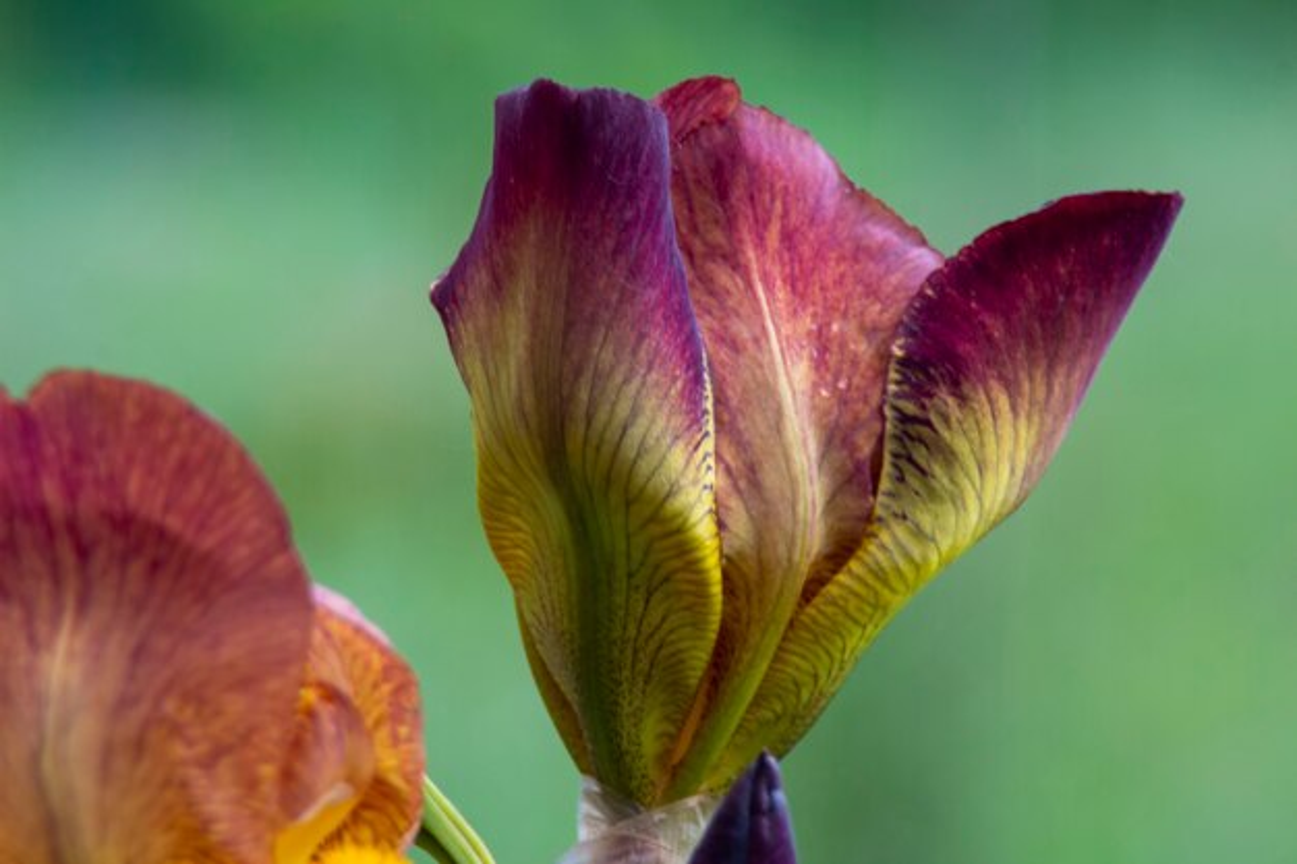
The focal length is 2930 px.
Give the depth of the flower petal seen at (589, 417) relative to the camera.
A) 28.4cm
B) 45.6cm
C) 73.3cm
A) 28.4cm
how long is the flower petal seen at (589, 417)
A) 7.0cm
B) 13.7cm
A) 7.0cm
